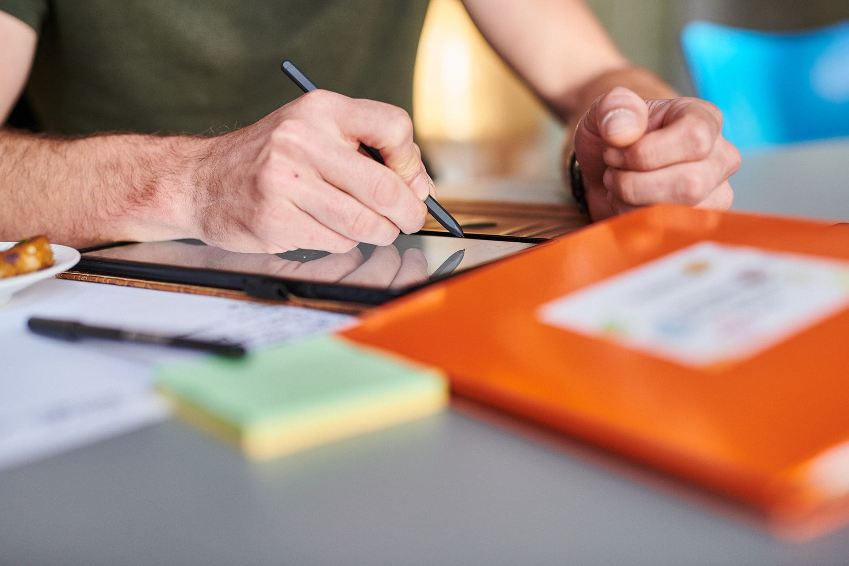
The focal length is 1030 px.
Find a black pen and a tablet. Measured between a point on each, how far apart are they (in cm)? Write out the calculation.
Black pen: pixel (127, 337), depth ≈ 40.6 cm
Tablet: pixel (306, 265), depth ≈ 51.7 cm
Difference across the image ≈ 6.5 cm
Depth difference = 51.7 - 40.6 = 11.1 cm
Straight-line distance = sqrt(difference across the image^2 + depth difference^2) = sqrt(6.5^2 + 11.1^2) = 12.9 cm
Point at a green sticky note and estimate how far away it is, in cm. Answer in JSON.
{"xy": [302, 395], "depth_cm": 34.6}
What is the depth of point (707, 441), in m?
0.316
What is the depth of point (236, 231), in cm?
58.9
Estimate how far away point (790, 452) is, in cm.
30.8
